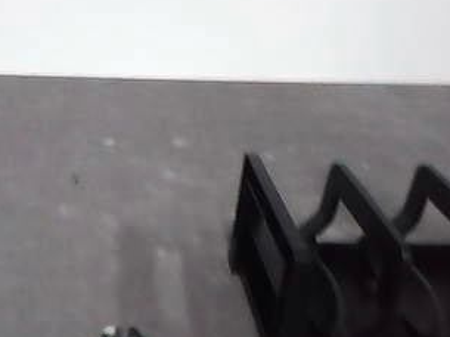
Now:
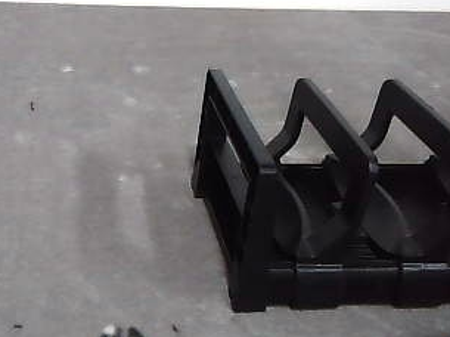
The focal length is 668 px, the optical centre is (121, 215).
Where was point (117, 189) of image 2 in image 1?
[156, 264]
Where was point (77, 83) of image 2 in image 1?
[119, 157]
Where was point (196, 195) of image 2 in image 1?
[233, 271]
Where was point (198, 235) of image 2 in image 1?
[234, 312]
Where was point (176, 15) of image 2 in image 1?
[214, 88]
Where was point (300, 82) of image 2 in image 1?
[333, 165]
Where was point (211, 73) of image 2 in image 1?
[246, 153]
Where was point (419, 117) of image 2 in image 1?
out of view
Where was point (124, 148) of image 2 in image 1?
[163, 222]
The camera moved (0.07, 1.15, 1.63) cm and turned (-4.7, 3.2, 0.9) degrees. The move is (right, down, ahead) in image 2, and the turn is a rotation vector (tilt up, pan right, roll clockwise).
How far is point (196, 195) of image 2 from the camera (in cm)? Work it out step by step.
In image 1: (233, 271)
Lens distortion: small
Corrected for the turn = (233, 271) rotated by (4.7, -3.2, -0.9) degrees = (195, 214)
Parallax in y = 214 - 195 = 19 px
Pixels from centre = 214 - 215 = -1 px
Depth = (focal length * move down - pixels from centre * move ahead) / parallax = (668 * 1.15 - (-1) * 1.63) / 19 = (768.2 - (-1.63)) / 19 = 769.83 / 19 = 40.5 cm
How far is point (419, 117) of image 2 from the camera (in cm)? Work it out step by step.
In image 1: out of view, so can't triangulate
Estimated depth: about 35.0 cm
